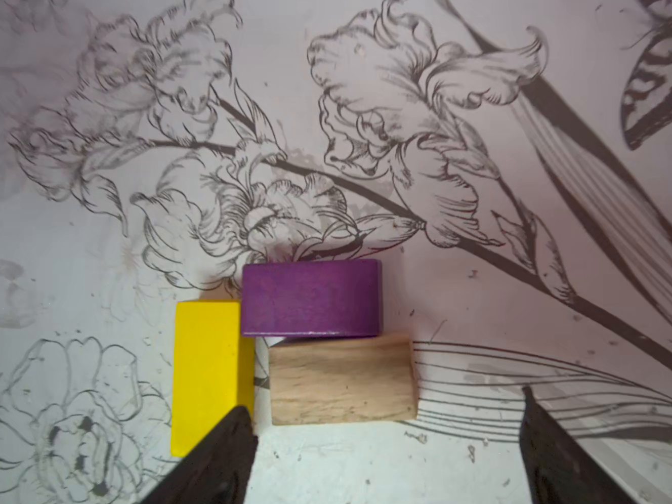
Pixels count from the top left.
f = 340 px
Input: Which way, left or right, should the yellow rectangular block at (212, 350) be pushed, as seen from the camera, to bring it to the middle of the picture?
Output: right
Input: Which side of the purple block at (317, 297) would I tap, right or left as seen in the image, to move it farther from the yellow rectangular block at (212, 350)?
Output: left
